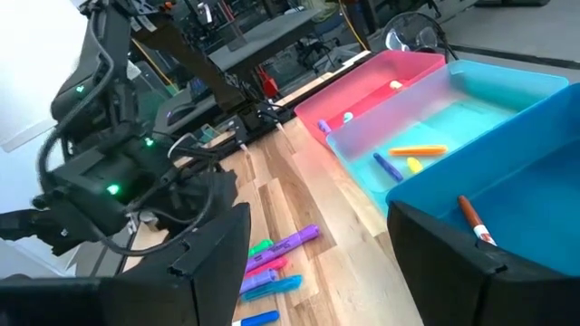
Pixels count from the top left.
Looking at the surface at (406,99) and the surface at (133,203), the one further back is the surface at (406,99).
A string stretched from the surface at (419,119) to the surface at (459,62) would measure 10.5 cm.
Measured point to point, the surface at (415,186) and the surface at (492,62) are 241.4 cm apart.
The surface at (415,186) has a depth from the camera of 31.8 cm.
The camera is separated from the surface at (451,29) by 297.7 cm.
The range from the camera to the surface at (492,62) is 217.2 cm.
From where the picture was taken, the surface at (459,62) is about 46.2 cm away.
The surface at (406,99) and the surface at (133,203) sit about 41.7 cm from each other.
